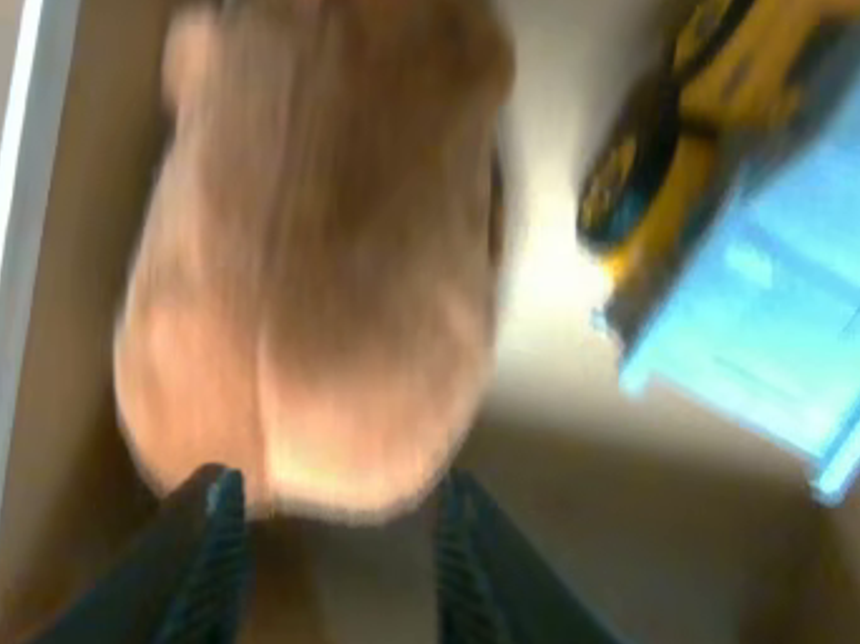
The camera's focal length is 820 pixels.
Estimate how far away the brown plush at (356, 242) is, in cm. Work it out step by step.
Physical size ≈ 6.3 cm
Endpoints: (148, 226), (496, 253)
Apparent size = √((496 - 148)² + (253 - 226)²) = 349 px
Depth = focal length · physical size / apparent size = 820 · 6.3 / 349 = 14.8 cm
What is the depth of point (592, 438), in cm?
21.6
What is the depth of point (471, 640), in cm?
7.4
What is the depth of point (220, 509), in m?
0.087
